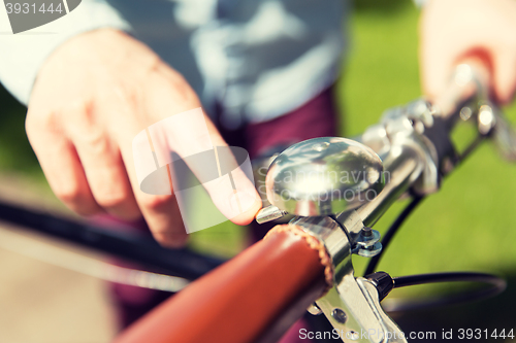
the bicycle bell major axis length - 5.4 cm.
viewer distance to the bicycle bell - 29.9 cm.
